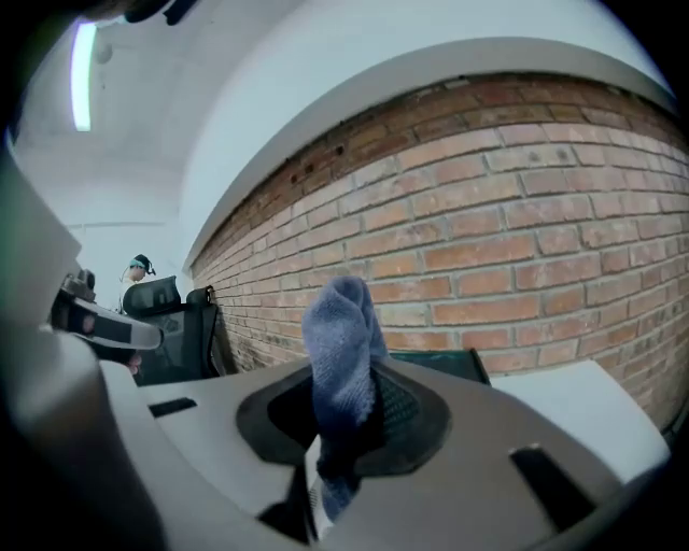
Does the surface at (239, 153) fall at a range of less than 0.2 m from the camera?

No.

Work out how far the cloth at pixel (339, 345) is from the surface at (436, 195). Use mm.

Somewhere around 355 mm.

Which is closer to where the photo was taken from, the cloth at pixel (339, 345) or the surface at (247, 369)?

The cloth at pixel (339, 345) is in front.

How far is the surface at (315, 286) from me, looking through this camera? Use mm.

494 mm from the camera.

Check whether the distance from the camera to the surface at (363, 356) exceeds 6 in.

No.

